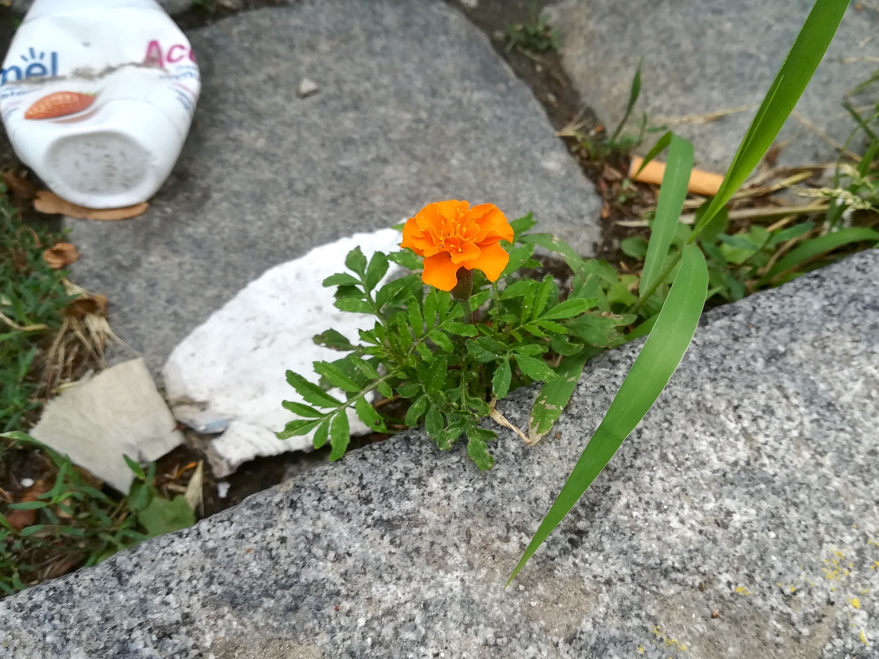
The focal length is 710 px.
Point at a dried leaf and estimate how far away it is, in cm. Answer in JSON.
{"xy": [82, 211], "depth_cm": 27.4}
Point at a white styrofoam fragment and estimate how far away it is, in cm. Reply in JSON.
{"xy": [264, 353], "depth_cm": 25.6}
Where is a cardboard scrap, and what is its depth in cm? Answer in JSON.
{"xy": [110, 422], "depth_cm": 23.8}
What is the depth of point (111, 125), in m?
0.25
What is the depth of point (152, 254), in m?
0.27
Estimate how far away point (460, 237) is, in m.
0.16
